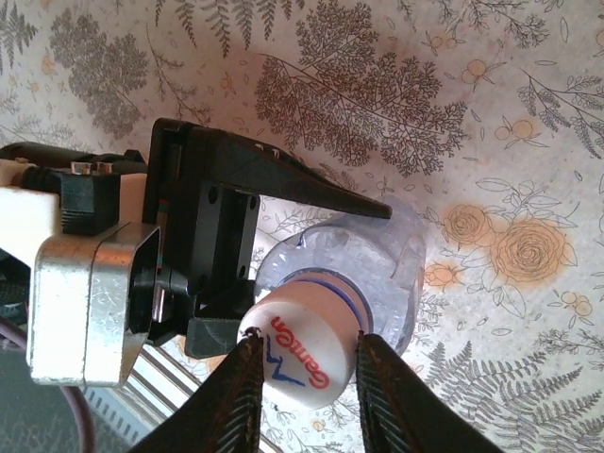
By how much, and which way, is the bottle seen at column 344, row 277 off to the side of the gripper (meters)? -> 0.011 m to the right.
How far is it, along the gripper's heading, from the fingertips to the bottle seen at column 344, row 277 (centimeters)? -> 2.6 cm.
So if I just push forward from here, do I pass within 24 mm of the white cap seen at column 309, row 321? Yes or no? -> Yes.
